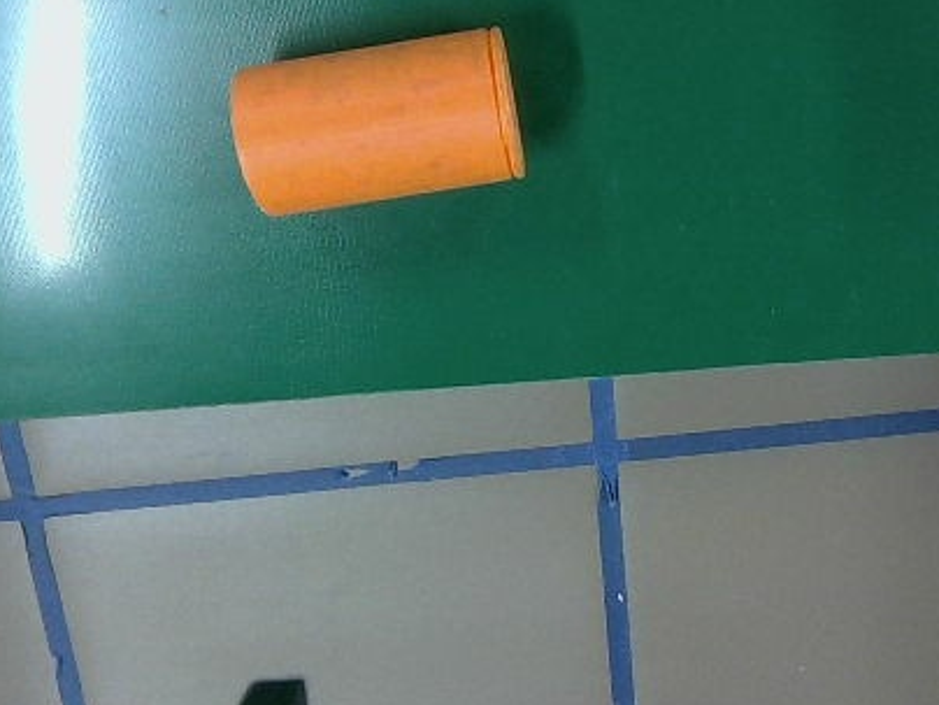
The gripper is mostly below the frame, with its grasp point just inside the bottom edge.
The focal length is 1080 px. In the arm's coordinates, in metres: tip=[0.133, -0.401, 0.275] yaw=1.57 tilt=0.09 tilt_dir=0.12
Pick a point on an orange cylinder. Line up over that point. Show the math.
Orange cylinder: at (393, 119)
Spot straight below the gripper: (580, 356)
Error right in the image ≈ -0.054 m
Error up in the image ≈ 0.080 m
Image right, in the arm's axes = (cos(yaw), sin(yaw)) = (cos(1.57), sin(1.57)) = (0.001, 1.000)
Image up, in the arm's axes = (-sin(yaw), cos(yaw)) = (-1.000, 0.001)
Move = error right × image right + error up × image up = -0.054 × (0.001, 1.000) + 0.080 × (-1.000, 0.001) = (-0.080, -0.054) m
New position = tip + move = (0.133, -0.401) + (-0.080, -0.054) = (0.053, -0.455) m
Distance to move = √((-0.080)² + (-0.054)²) = 0.097 m
Lined up before moving (within 0.02 m)? 0.097 ≥ 0.02, so no
